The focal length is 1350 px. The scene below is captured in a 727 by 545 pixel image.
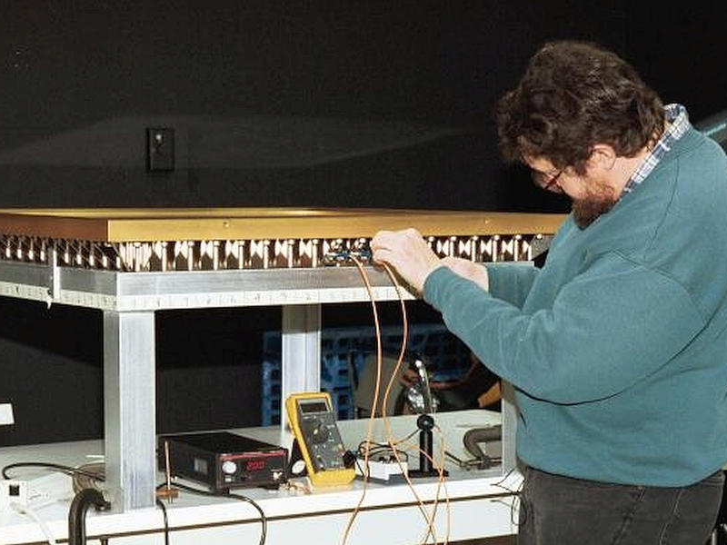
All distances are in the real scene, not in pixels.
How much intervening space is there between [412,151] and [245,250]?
2.37 metres

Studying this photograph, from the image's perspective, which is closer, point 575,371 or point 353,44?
point 575,371

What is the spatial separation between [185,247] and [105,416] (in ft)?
1.03

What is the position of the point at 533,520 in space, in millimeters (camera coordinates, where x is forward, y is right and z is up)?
(2232, 280, -407)

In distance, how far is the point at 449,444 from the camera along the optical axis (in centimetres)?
294

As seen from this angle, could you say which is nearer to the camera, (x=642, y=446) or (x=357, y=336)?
(x=642, y=446)

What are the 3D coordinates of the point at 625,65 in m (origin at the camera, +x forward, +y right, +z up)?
(2.03, 0.39, 0.31)

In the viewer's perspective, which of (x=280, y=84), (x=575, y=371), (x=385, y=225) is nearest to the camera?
(x=575, y=371)

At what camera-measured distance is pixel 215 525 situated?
7.60ft

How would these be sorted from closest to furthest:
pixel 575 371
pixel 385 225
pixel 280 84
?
pixel 575 371 → pixel 385 225 → pixel 280 84

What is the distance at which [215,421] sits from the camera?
427 cm

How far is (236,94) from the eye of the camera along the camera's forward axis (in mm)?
4236

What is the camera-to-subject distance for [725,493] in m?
4.58

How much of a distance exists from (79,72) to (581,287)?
7.72 ft

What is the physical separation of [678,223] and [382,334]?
2594mm

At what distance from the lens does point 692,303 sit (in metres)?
1.97

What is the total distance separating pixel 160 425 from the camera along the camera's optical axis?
13.8 ft

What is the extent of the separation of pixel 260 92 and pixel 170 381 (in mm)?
955

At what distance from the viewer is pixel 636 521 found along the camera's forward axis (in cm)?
210

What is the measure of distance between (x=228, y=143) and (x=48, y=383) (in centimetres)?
93

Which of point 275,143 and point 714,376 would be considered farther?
point 275,143

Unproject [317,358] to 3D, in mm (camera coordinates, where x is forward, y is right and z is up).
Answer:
(3065, -104, -194)

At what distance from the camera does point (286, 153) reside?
171 inches
